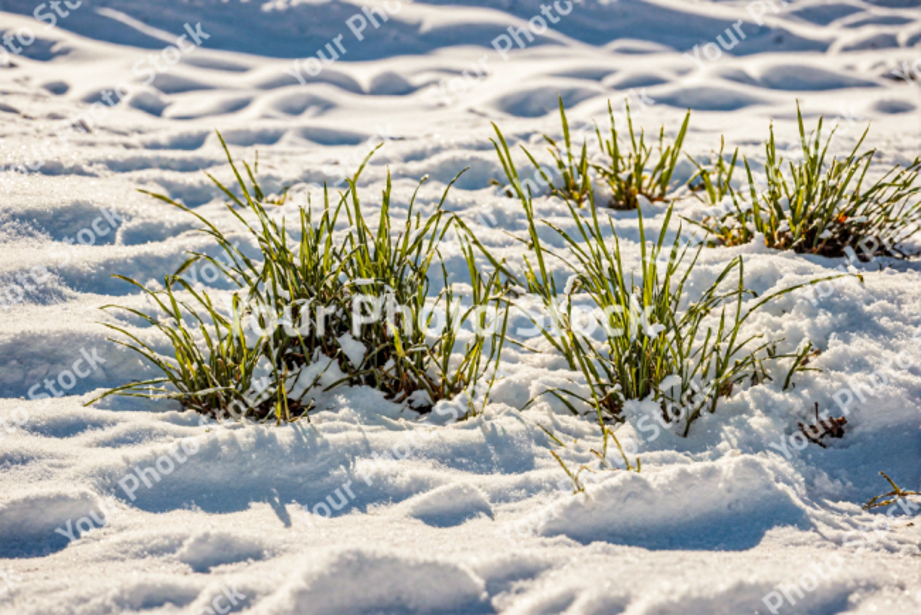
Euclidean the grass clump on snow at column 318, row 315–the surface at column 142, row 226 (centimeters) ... 35
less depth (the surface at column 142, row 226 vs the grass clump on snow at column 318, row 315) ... grass clump on snow at column 318, row 315
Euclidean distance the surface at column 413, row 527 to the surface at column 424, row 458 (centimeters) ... 8
